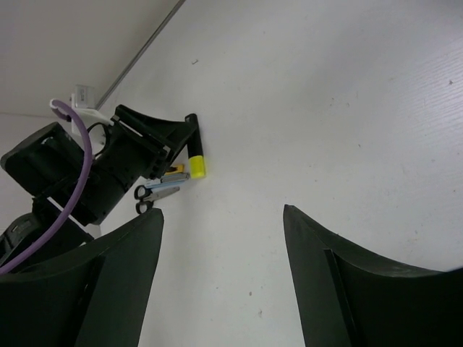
Please find the distance between the yellow-ended highlighter and the gripper's fingertips. Round it.

About 32 cm straight-line.

